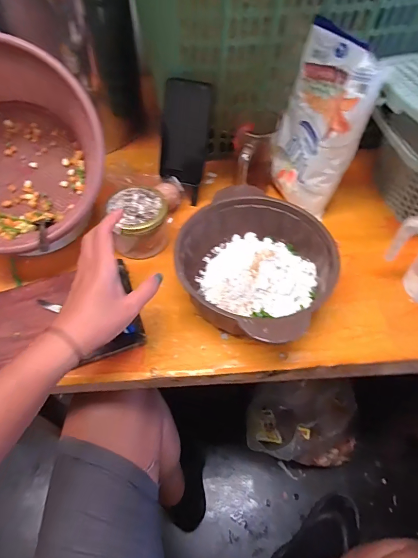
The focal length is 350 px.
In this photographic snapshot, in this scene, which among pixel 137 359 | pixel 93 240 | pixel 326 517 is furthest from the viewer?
pixel 326 517

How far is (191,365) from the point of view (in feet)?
1.462

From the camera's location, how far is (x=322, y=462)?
894 mm

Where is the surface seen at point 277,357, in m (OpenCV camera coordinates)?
(0.088, 0.102, 0.456)

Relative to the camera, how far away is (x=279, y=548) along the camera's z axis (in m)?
0.844

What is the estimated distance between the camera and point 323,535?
809 mm

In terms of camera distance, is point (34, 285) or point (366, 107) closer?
point (366, 107)

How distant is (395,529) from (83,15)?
1.270 meters

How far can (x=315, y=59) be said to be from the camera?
50.0 cm

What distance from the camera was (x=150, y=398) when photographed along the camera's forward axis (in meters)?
0.569

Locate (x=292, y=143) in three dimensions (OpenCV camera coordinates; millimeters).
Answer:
(139, -228, 592)

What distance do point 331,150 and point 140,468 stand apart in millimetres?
552

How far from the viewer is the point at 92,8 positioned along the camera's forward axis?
1.798 feet

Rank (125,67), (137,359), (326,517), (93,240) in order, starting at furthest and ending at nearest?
(326,517), (125,67), (137,359), (93,240)

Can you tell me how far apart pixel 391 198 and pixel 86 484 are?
652 mm

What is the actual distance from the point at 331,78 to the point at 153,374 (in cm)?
48.0

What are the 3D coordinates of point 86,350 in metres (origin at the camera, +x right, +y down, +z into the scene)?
(-0.124, 0.072, 0.343)

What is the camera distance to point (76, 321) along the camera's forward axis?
34.2cm

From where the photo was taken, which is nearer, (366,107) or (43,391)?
(43,391)

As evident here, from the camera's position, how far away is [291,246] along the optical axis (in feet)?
1.774

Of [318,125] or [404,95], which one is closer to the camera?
[404,95]

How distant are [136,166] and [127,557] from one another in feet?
2.044

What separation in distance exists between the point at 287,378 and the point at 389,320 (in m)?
0.163
